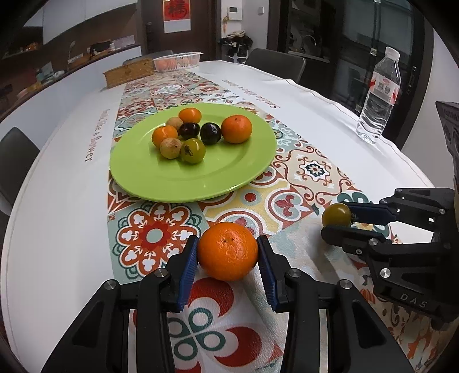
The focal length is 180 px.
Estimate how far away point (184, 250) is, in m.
0.10
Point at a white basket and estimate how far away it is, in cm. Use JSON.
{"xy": [178, 60], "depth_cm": 64.7}
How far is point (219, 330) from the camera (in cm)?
9.8
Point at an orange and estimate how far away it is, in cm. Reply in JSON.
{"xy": [227, 251], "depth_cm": 9.9}
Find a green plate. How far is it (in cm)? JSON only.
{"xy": [229, 172], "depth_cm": 17.8}
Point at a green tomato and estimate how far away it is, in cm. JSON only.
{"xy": [192, 151], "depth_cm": 18.4}
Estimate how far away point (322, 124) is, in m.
0.30
